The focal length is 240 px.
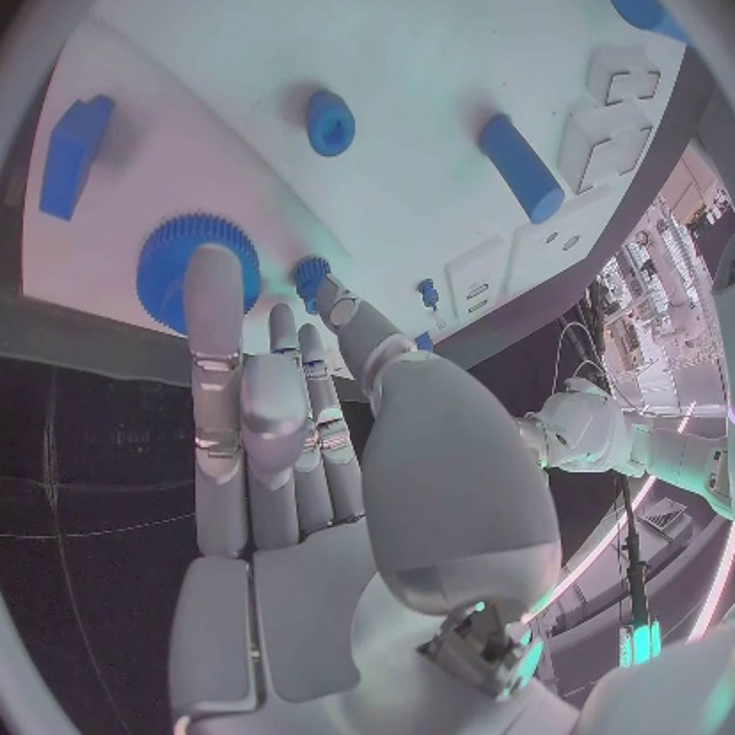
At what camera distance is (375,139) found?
0.074 metres

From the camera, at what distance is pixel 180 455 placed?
0.574 meters

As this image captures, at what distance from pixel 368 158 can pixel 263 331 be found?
0.130 meters

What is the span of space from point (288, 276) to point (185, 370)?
0.124 meters

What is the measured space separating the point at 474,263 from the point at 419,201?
0.095 meters

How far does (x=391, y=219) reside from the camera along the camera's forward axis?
11.4 centimetres

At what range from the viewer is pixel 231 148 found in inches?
2.57

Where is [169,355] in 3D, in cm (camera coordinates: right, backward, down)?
(-15.2, -14.8, -0.9)

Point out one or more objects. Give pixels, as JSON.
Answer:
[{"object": "blue gear", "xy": [164, 270]}]

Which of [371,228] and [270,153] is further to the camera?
[371,228]

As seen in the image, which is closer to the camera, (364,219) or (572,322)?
(364,219)

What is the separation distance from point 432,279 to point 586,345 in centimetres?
82.0

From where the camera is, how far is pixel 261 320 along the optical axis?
0.531 ft

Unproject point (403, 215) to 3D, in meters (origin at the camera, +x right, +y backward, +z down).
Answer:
(0.018, -0.115, -0.063)

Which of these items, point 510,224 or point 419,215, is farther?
point 510,224

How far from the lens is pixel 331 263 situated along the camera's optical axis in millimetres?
140

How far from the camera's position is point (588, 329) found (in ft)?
2.038

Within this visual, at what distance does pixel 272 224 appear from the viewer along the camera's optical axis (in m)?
0.102
